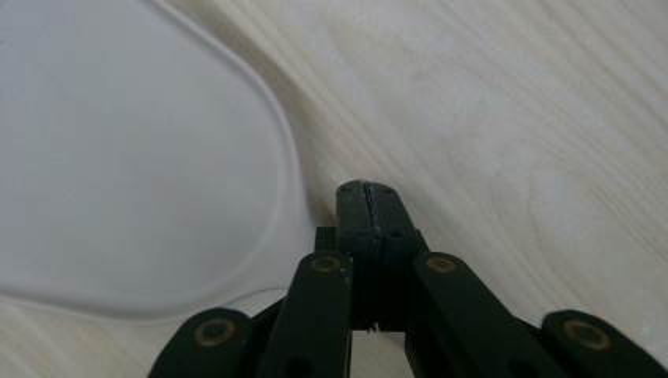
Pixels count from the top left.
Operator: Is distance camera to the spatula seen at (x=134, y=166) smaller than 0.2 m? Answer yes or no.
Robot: yes
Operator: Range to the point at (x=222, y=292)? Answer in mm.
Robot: roughly 105 mm
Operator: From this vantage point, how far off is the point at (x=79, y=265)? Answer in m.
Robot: roughly 0.104 m
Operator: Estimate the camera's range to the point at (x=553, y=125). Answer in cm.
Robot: roughly 12.1 cm
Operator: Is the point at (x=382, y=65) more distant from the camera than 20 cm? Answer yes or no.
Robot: no
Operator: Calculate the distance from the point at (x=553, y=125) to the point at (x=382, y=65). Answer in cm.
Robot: roughly 6.4 cm
